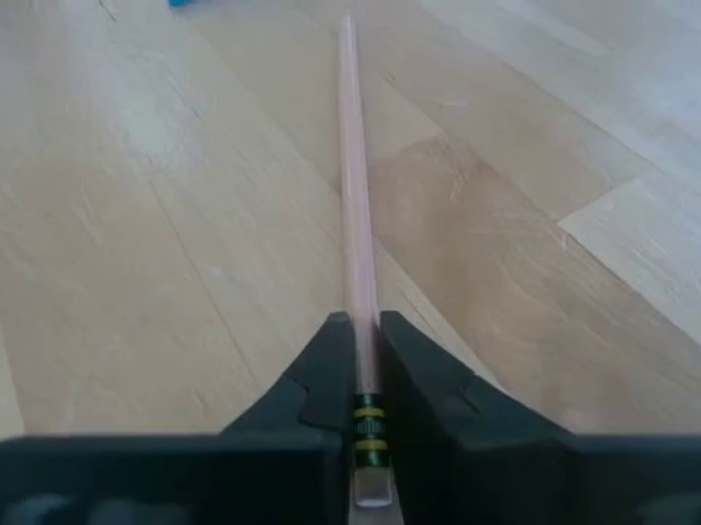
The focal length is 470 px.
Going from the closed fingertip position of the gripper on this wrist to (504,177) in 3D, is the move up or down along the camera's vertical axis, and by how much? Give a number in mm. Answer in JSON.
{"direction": "up", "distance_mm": 41}

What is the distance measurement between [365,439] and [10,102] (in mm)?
133

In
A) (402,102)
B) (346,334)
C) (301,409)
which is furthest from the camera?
(402,102)

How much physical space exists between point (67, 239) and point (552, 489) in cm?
10.5

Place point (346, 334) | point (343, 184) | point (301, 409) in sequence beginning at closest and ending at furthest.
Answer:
point (301, 409)
point (346, 334)
point (343, 184)

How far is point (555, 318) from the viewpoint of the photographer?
97mm

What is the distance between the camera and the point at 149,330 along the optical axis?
89 millimetres

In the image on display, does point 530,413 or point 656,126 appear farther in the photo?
point 656,126

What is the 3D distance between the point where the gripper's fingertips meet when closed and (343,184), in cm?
4.1

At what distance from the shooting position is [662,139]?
0.14 meters

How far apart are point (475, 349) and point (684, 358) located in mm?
42

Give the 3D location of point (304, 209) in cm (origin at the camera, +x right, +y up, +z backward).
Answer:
(-1.1, 1.3, -11.5)

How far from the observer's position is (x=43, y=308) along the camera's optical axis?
9.1cm

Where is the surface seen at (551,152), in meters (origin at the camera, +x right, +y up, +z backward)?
(0.056, 0.031, -0.135)

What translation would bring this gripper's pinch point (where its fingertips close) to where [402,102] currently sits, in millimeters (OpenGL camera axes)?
(11, 67, -34)

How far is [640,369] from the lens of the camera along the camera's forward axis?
0.09m

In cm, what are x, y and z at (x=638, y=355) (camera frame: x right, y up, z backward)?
(5.6, -1.8, -9.5)

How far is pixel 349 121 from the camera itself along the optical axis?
0.446 feet

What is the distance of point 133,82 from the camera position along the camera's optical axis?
0.451 ft

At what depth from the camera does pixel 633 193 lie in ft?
0.41

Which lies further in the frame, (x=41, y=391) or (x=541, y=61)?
(x=541, y=61)

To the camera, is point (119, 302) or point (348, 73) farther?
point (348, 73)

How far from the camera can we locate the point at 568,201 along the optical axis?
12.3 centimetres

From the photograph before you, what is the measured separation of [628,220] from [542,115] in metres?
0.04

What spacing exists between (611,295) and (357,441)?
62 mm

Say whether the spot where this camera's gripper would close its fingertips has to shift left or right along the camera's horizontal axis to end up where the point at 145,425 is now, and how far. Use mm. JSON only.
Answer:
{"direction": "left", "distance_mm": 40}
